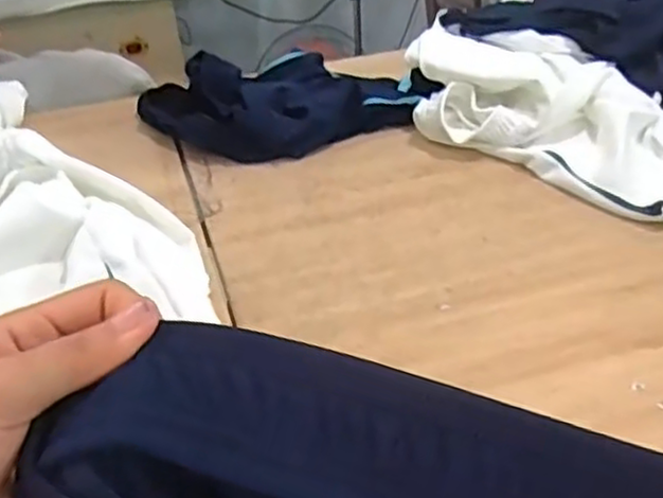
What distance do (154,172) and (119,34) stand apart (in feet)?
4.03

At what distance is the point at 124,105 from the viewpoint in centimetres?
119.1

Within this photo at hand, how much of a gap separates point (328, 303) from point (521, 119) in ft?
1.30

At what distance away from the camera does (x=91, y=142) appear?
109.0 centimetres

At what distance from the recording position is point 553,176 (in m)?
0.91

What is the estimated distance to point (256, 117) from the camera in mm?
1043

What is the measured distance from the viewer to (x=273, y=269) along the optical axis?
815 mm

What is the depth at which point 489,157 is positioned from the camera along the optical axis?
3.255 feet

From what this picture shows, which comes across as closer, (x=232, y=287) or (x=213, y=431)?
(x=213, y=431)

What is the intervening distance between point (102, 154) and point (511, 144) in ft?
1.85

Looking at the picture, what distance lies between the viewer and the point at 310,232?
869 mm

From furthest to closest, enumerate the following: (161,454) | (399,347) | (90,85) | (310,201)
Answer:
(90,85), (310,201), (399,347), (161,454)

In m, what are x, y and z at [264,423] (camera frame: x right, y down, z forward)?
(-0.020, 0.053, 0.222)

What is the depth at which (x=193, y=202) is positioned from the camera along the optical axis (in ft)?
3.06

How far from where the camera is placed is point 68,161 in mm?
605

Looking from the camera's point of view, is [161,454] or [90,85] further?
[90,85]

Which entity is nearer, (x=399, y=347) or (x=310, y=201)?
(x=399, y=347)

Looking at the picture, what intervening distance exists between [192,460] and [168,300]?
1.122 feet

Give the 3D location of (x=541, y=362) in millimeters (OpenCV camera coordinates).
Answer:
(188, 102, 660)

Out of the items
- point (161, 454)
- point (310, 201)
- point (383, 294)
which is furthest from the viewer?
point (310, 201)

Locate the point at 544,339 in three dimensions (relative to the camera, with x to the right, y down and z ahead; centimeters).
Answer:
(19.7, 8.4, 68.2)

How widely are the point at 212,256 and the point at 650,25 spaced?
2.287 ft

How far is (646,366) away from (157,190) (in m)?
0.62
